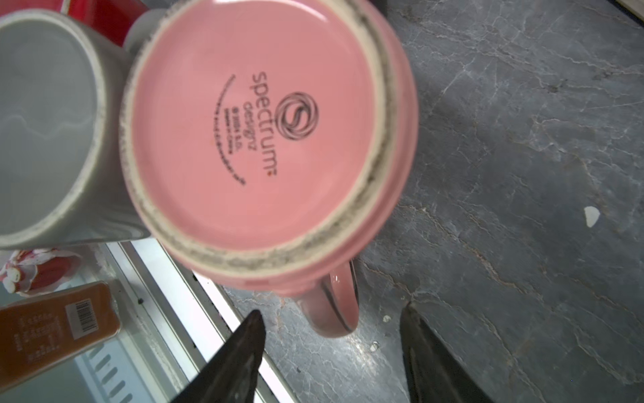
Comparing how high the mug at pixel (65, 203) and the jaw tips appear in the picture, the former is higher.
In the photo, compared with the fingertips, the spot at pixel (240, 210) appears higher.
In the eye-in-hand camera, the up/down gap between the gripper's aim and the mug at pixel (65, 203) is 2.2 inches up.
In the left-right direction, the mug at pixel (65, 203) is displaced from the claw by 3.0 inches left.
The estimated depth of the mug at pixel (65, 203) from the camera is 2.6 inches.
